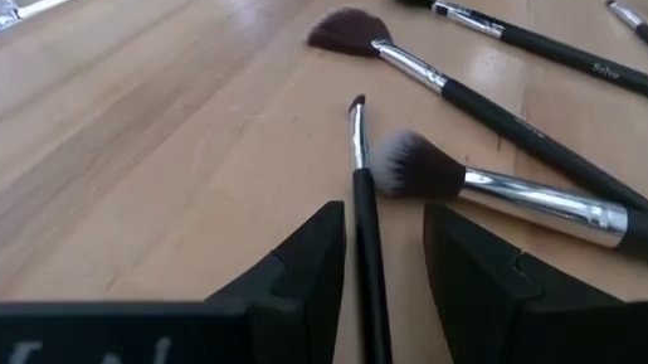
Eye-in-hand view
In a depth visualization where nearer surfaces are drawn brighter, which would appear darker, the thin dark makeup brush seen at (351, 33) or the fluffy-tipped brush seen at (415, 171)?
The thin dark makeup brush.
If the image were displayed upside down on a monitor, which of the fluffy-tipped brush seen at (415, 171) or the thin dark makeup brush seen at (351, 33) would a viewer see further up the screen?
The fluffy-tipped brush.
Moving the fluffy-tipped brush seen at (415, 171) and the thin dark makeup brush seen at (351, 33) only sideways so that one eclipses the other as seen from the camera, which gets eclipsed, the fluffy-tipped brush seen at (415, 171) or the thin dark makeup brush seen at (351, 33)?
The thin dark makeup brush.
